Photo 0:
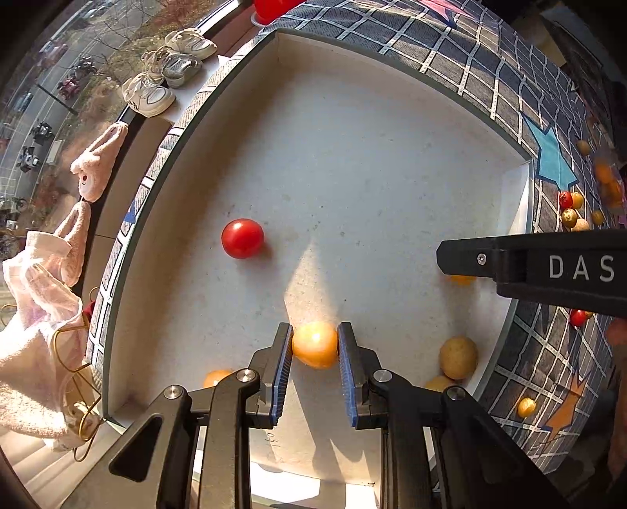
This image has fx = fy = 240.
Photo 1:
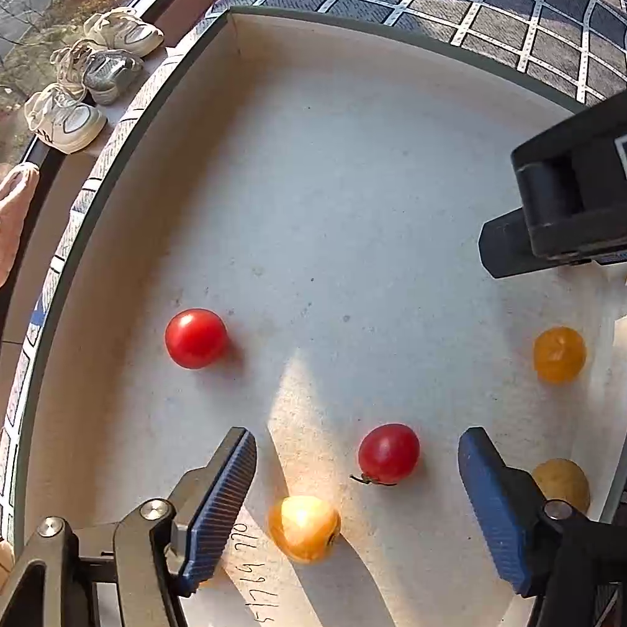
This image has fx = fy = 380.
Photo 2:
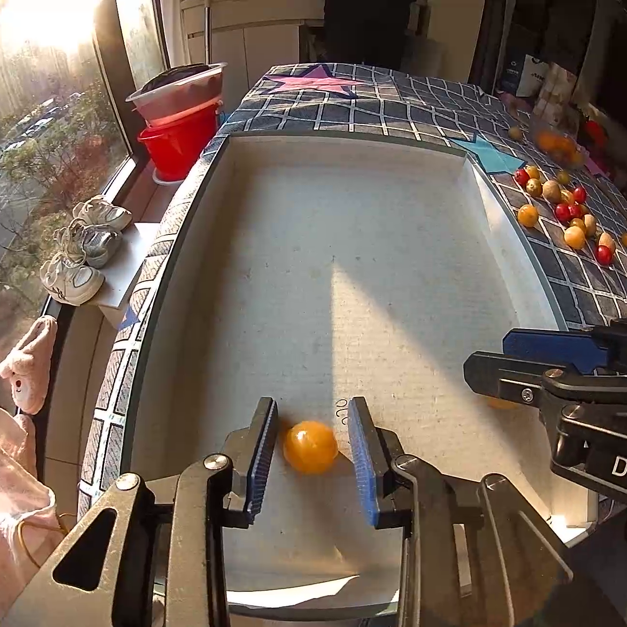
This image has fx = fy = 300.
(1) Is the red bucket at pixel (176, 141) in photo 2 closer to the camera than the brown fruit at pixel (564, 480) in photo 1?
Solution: no
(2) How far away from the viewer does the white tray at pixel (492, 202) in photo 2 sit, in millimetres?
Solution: ~181 mm
